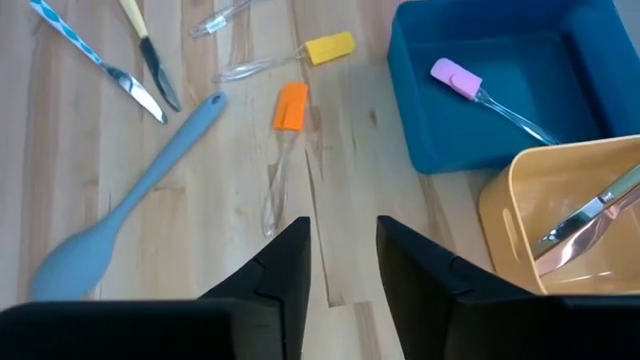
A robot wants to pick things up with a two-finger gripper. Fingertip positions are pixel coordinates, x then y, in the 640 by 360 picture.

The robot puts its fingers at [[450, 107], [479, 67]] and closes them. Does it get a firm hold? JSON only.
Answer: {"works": true}

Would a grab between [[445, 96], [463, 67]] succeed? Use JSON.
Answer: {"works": true}

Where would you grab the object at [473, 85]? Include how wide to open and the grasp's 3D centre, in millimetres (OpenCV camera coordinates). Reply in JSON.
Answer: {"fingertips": [[445, 100], [467, 65]], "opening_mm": 60, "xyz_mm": [168, -116, 394]}

